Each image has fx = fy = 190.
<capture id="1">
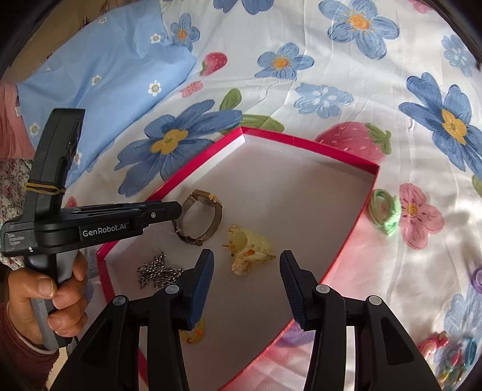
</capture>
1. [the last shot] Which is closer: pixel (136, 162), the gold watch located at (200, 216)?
gold watch located at (200, 216)
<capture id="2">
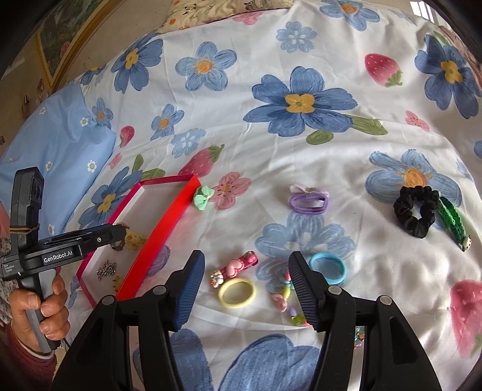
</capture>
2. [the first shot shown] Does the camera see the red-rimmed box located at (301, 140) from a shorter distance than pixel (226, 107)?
yes
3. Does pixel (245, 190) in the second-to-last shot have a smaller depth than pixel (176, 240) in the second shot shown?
yes
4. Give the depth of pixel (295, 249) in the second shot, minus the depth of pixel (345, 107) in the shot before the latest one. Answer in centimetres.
-6.7
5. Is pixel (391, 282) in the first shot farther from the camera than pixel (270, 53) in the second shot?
no
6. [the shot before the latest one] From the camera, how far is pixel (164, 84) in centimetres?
45.7
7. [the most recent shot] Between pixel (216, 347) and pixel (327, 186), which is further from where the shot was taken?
pixel (327, 186)
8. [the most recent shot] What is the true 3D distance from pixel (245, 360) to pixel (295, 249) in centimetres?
12.7
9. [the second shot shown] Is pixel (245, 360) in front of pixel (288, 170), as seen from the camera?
yes
